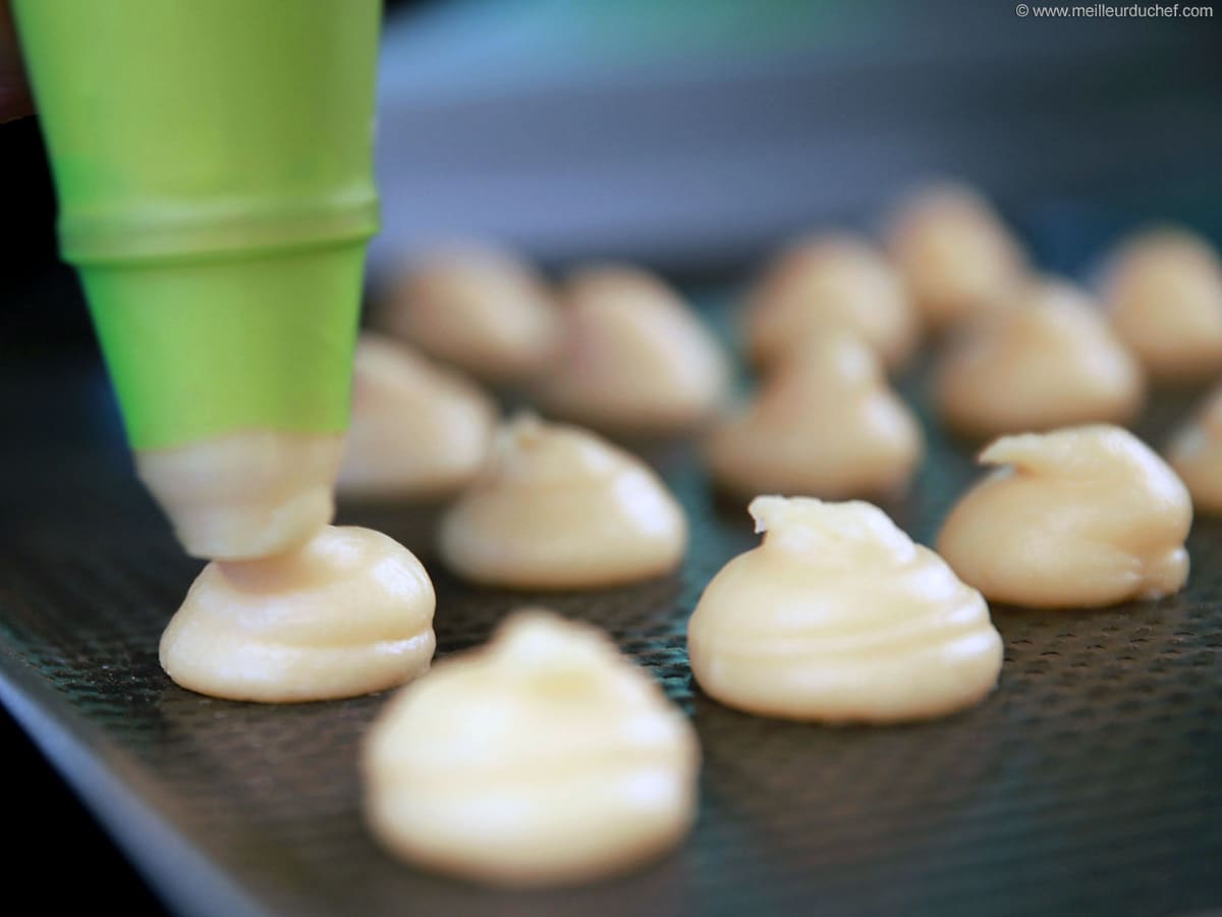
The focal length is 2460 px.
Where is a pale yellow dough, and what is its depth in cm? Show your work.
Location: (532, 762)
Edges: (366, 771), (698, 750)
Size in the image = sqrt((698 - 366)^2 + (771 - 750)^2) = 333 px
Physical size: about 3.9 cm
Distance = focal length * physical size / size in the image = 2460 * 3.9 / 333 = 28.8 cm
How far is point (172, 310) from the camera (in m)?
0.301
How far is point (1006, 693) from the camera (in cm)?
34.5
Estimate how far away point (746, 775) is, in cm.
31.7
